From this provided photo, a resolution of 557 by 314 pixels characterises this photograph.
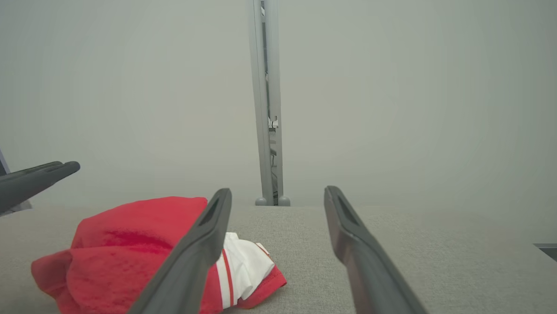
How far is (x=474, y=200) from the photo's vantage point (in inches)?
26.46

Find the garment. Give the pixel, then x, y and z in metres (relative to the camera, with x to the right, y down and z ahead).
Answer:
(129,248), at (-0.142, 0.087, 0.209)

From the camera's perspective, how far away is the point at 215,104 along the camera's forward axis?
67.6 centimetres

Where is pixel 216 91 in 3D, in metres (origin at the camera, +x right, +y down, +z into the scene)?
(-0.178, -0.185, 0.667)

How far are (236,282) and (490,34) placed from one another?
0.783m

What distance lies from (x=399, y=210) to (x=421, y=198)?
0.343 metres

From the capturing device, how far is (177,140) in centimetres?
71.3

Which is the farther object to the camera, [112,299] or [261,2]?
[261,2]

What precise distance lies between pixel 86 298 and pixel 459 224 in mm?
501

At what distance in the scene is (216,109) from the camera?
2.229 ft

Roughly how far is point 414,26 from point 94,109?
931mm

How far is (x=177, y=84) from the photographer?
67.0 centimetres

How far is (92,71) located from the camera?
2.229 feet

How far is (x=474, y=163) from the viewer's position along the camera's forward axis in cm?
64.5

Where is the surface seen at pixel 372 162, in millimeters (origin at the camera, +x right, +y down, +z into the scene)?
(275, 17, 678)

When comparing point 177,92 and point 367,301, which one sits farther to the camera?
point 177,92

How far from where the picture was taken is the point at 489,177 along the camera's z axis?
0.651m

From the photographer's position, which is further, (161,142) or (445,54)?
(161,142)
